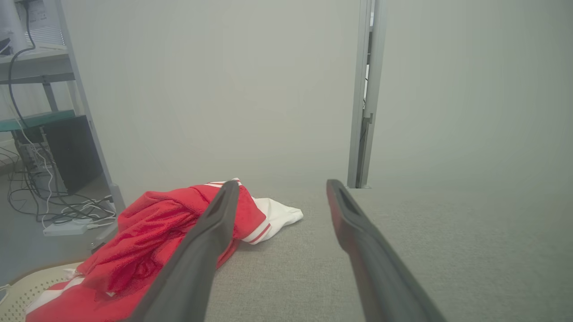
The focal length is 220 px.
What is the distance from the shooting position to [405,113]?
703 mm

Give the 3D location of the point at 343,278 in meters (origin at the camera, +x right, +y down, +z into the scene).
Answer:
(0.067, 0.130, 0.262)

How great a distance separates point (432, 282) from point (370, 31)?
0.673 metres

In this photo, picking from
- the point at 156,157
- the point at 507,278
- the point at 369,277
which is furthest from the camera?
the point at 156,157

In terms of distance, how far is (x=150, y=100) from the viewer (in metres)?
0.764

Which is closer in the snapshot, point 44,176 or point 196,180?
point 196,180

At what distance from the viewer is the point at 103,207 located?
1163 mm

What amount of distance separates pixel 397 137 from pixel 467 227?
448 millimetres

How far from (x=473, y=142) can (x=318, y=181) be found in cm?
52.5

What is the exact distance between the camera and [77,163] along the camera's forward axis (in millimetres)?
1459

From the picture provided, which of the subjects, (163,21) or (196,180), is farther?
(196,180)

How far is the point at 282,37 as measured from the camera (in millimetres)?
655

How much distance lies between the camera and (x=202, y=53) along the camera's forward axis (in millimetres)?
692

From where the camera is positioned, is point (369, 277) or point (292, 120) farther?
point (292, 120)

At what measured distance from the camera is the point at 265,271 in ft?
0.917

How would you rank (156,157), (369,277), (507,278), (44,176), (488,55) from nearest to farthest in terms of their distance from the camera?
(369,277) → (507,278) → (488,55) → (156,157) → (44,176)

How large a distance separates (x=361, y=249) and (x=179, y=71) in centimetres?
83.1

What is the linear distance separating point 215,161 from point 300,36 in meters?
0.507

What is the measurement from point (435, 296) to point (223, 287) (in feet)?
0.782

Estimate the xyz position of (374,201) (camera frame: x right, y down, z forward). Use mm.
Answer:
(173, 63, 438)

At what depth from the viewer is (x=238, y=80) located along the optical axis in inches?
28.00

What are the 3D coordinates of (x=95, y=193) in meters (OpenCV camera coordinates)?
(-1.261, 0.152, 1.405)

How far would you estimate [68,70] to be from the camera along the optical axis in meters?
0.818
